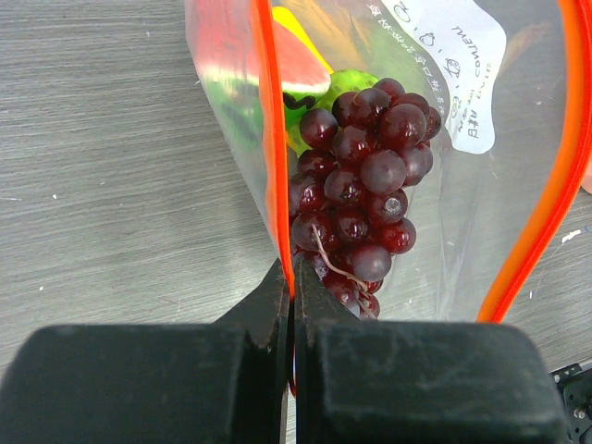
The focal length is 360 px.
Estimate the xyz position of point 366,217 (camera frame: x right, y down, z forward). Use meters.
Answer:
(0.035, -0.003, 0.180)

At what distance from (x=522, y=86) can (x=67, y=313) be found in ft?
1.70

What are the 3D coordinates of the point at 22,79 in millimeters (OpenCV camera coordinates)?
(-213, -113, 279)

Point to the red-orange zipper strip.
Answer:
[270,138]

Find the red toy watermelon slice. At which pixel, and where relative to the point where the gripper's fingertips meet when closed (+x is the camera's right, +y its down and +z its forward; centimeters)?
(296, 65), offset (0.2, -10.1, 4.3)

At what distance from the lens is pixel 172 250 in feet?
1.01

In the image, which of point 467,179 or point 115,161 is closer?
point 115,161

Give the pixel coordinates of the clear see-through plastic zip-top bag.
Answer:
(462, 186)

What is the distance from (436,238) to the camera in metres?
0.38

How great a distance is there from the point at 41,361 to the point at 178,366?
0.041 ft

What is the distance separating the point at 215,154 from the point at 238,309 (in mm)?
248

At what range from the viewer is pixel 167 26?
309 mm

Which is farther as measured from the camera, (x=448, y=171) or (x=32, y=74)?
(x=448, y=171)

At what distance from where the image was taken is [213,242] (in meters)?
0.32

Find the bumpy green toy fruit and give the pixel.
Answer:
[347, 83]

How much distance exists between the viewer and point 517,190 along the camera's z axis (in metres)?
0.42

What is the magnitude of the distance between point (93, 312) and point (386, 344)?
31.6cm

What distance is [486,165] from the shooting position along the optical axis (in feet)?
1.33

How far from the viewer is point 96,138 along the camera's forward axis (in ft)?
0.96

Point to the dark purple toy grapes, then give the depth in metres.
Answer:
[365, 186], 0.173 metres

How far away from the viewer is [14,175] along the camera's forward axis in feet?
0.91
